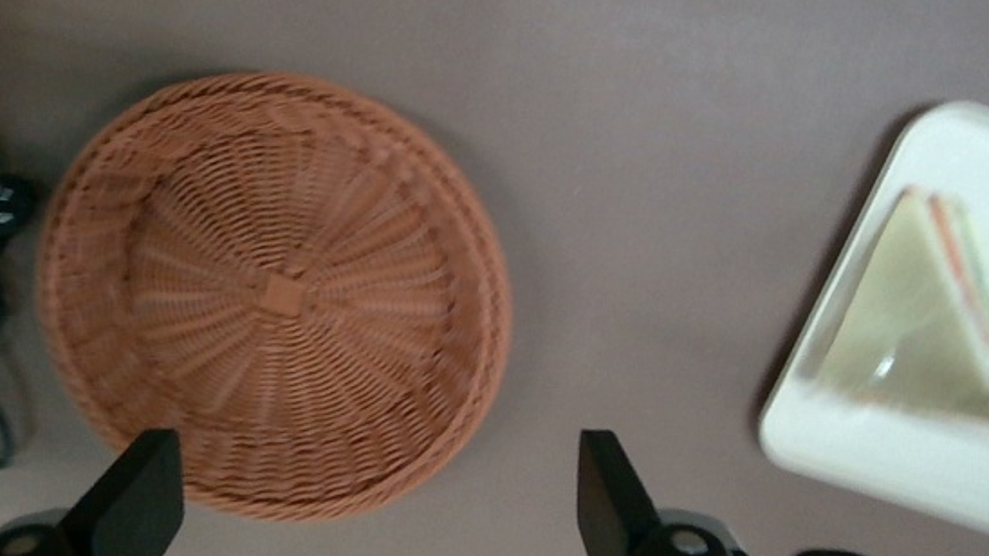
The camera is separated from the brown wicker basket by 0.462 meters.
